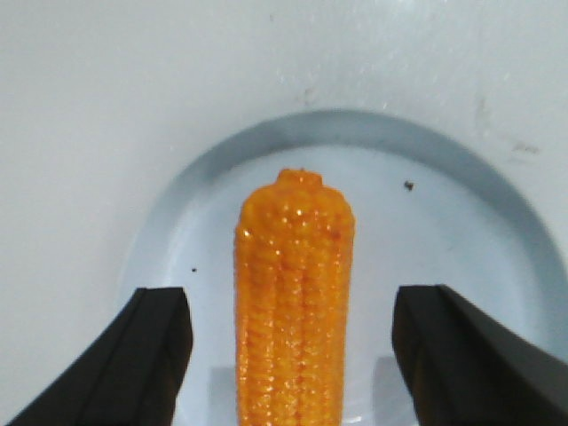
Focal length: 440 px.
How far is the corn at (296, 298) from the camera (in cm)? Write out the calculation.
Real size ≈ 3.6 cm
Endpoints: (236, 296), (347, 301)
Size in pixels = √((347 - 236)² + (301 - 296)²) = 111 px
Distance = focal length × real size / size in pixels = 440 × 3.6 / 111 = 14.3 cm
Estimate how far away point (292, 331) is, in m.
0.140
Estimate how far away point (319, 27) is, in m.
0.179
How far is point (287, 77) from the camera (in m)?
0.182
